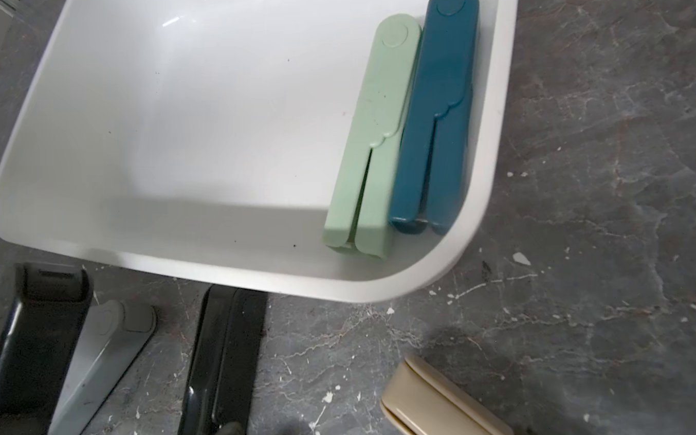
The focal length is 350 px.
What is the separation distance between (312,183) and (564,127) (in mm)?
159

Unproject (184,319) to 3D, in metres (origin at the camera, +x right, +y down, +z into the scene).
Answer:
(-0.119, 0.071, 0.263)

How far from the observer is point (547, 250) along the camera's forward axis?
0.566 feet

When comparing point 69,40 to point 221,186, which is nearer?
point 221,186

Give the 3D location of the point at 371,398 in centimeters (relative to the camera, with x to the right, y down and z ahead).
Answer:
(1.4, 9.5, 18.9)

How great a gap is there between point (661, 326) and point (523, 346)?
0.198ft

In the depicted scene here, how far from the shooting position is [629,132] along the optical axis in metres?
0.173

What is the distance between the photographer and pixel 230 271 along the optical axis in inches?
6.30

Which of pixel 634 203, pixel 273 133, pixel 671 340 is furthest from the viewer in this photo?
pixel 273 133

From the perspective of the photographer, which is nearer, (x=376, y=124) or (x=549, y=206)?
(x=549, y=206)

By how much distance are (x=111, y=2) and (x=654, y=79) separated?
0.404 m

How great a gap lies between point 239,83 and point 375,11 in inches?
4.83

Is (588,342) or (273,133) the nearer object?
(588,342)

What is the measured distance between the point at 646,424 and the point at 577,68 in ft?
0.579

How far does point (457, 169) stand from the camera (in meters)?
0.179

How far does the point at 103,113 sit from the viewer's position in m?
0.329

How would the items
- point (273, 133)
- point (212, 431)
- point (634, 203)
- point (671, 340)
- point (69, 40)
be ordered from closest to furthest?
point (671, 340) → point (634, 203) → point (212, 431) → point (273, 133) → point (69, 40)

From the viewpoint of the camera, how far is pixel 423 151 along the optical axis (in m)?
0.187

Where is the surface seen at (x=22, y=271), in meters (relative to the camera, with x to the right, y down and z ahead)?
(-0.143, 0.023, 0.166)

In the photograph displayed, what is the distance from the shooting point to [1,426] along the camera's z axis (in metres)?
0.152

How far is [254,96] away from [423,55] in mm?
147

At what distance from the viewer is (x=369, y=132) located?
20.5 cm

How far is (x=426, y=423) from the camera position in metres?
0.145
